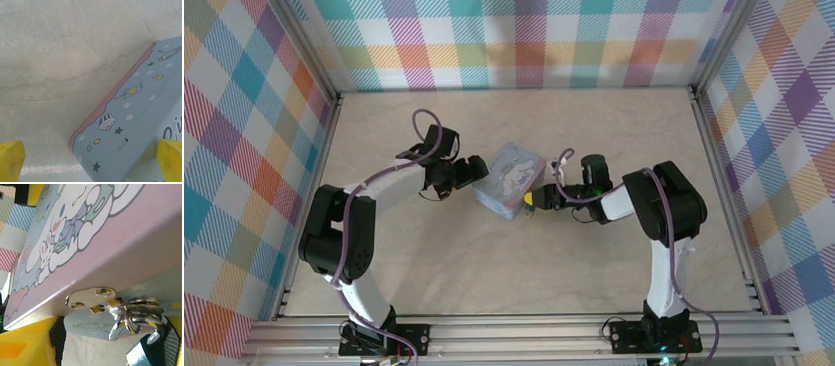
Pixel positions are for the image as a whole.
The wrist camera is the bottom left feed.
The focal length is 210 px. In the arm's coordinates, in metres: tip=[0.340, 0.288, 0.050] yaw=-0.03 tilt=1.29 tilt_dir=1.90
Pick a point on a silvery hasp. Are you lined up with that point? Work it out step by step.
Silvery hasp: pixel (92, 298)
Going straight down, the gripper lands at: (111, 327)
Error right in the picture ≈ 0.017 m, ignoring height (the point only appears left of the landing spot because of the viewpoint)
Error up in the picture ≈ 0.002 m
Picture right, in the arm's axes = (cos(yaw), sin(yaw)) = (cos(-0.03), sin(-0.03)) = (1.000, -0.030)
Picture up, in the arm's axes = (-sin(yaw), cos(yaw)) = (0.030, 1.000)
Move = error right × picture right + error up × picture up = 0.017 × (1.000, -0.030) + 0.002 × (0.030, 1.000) = (0.017, 0.001) m
Goal = tip + move = (0.340, 0.288) + (0.017, 0.001) = (0.357, 0.289) m
Distance to move = √(0.017² + 0.001²) = 0.017 m
Lined up (within 0.02 m)? 0.017 < 0.02, so yes
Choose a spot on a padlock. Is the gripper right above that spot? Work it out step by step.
Padlock: pixel (141, 361)
Going straight down, the gripper lands at: (111, 327)
Error right in the picture ≈ 0.001 m
Error up in the picture ≈ -0.013 m
Picture right, in the arm's axes = (cos(yaw), sin(yaw)) = (cos(-0.03), sin(-0.03)) = (1.000, -0.030)
Picture up, in the arm's axes = (-sin(yaw), cos(yaw)) = (0.030, 1.000)
Move = error right × picture right + error up × picture up = 0.001 × (1.000, -0.030) + (-0.013) × (0.030, 1.000) = (0.001, -0.013) m
Goal = tip + move = (0.340, 0.288) + (0.001, -0.013) = (0.341, 0.275) m
Distance to move = √(0.001² + (-0.013)²) = 0.013 m
Lined up (within 0.02 m)? 0.013 < 0.02, so yes
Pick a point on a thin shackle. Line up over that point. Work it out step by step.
Thin shackle: pixel (144, 321)
Going straight down, the gripper lands at: (111, 327)
Error right in the picture ≈ 0.020 m
Error up in the picture ≈ -0.002 m
Picture right, in the arm's axes = (cos(yaw), sin(yaw)) = (cos(-0.03), sin(-0.03)) = (1.000, -0.030)
Picture up, in the arm's axes = (-sin(yaw), cos(yaw)) = (0.030, 1.000)
Move = error right × picture right + error up × picture up = 0.020 × (1.000, -0.030) + (-0.002) × (0.030, 1.000) = (0.020, -0.003) m
Goal = tip + move = (0.340, 0.288) + (0.020, -0.003) = (0.360, 0.285) m
Distance to move = √(0.020² + (-0.003)²) = 0.02022 m
Lined up before moving (within 0.02 m)? 0.02022 ≥ 0.02, so no
